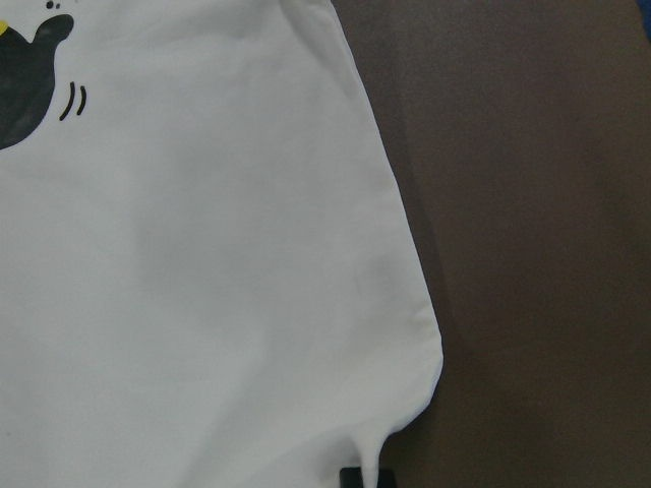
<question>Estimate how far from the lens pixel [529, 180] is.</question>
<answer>Estimated at 21.1 cm.</answer>
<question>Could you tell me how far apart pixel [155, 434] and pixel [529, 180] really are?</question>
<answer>~20.7 cm</answer>
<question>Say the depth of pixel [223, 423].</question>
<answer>Approximately 21.2 cm.</answer>
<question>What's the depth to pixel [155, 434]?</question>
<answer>Approximately 21.8 cm.</answer>
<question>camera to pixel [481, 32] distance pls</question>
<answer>I'd estimate 22.2 cm.</answer>
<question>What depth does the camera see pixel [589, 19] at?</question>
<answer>About 21.5 cm from the camera.</answer>
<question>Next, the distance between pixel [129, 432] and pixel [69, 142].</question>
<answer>About 15.1 cm.</answer>
